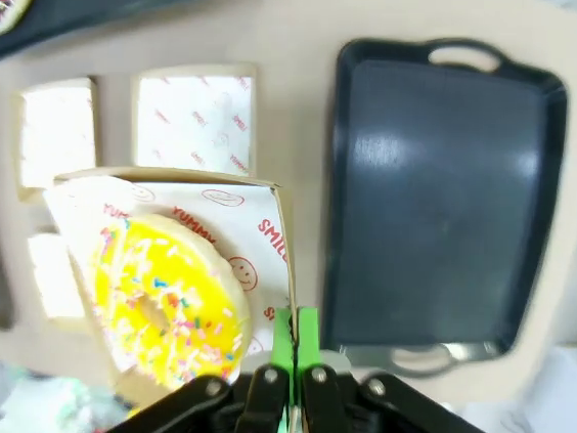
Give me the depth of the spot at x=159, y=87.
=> The camera is 374 millimetres from the spot at x=159, y=87.
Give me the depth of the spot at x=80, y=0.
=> The camera is 338 millimetres from the spot at x=80, y=0.
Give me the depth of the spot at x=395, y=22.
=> The camera is 346 millimetres from the spot at x=395, y=22.
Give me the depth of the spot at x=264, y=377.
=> The camera is 101 millimetres from the spot at x=264, y=377.
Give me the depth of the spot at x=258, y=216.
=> The camera is 140 millimetres from the spot at x=258, y=216.
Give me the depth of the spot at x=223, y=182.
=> The camera is 137 millimetres from the spot at x=223, y=182.
